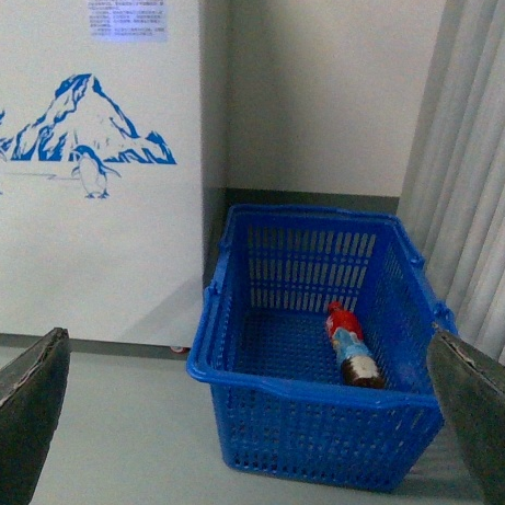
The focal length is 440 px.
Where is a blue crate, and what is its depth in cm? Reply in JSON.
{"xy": [298, 438], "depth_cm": 58.5}
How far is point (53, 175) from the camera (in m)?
0.633
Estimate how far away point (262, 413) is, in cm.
56.6
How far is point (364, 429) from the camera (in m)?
0.548
